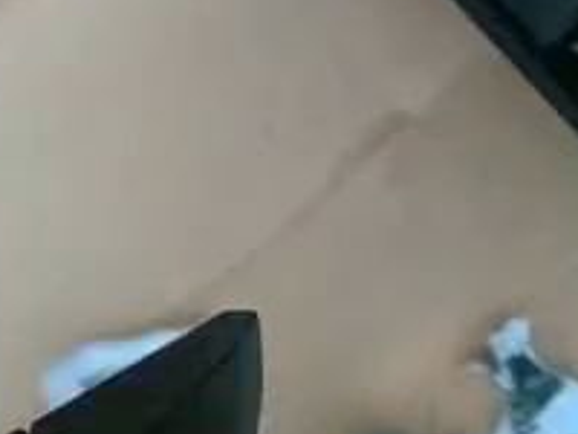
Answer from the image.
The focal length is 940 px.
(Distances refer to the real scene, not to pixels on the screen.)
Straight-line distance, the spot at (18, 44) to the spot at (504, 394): 16.7 cm.
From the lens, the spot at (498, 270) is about 27.0 cm away.
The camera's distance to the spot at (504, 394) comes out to 27.8 cm.
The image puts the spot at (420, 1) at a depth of 24.8 cm.
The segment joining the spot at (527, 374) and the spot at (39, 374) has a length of 13.9 cm.
